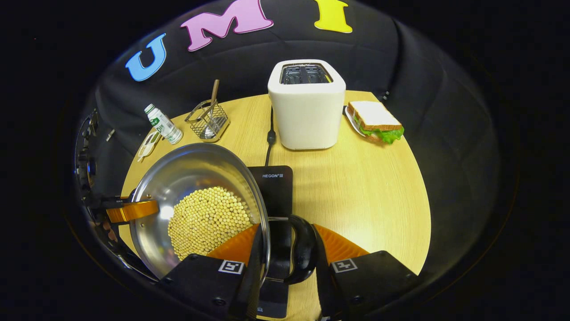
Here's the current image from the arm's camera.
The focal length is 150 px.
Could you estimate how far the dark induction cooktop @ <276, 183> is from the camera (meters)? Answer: approx. 0.219 m
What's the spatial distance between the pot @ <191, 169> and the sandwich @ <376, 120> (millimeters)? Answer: approx. 368 mm
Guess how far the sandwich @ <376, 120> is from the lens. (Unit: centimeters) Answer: approx. 24.6 cm
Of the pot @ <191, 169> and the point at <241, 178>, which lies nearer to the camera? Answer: the point at <241, 178>
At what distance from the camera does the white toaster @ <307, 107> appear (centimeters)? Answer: approx. 18.7 cm
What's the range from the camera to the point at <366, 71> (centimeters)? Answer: approx. 45.1 cm
